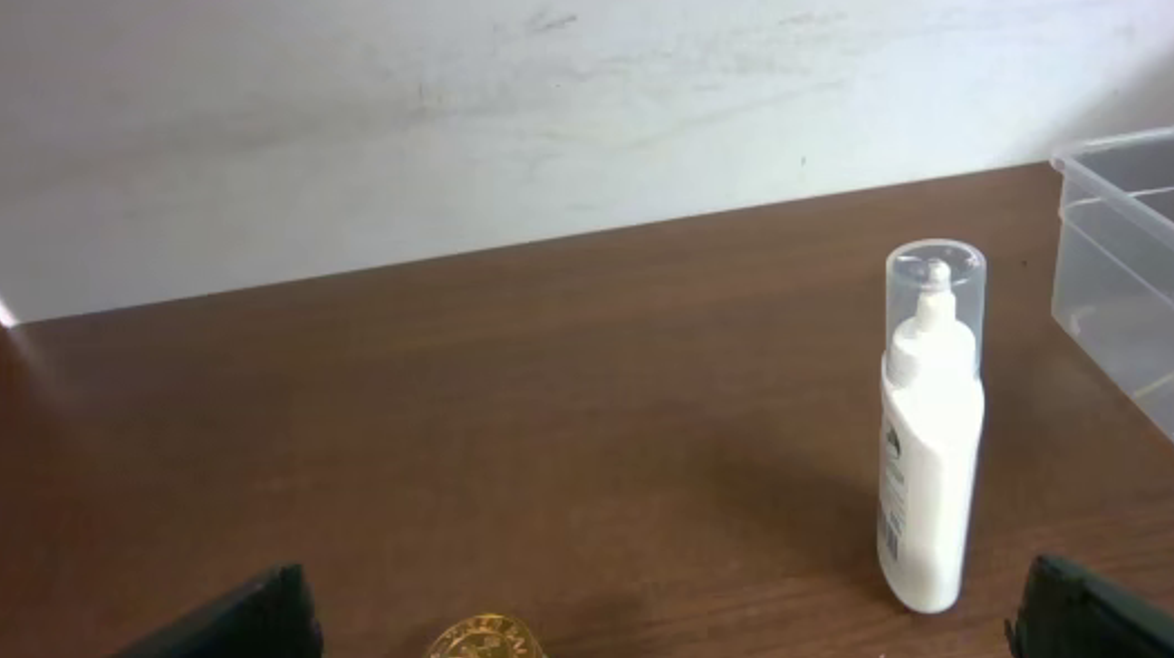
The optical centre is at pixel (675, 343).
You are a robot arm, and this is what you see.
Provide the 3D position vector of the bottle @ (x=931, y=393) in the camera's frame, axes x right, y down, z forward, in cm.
(8.0, 1.6, 22.5)
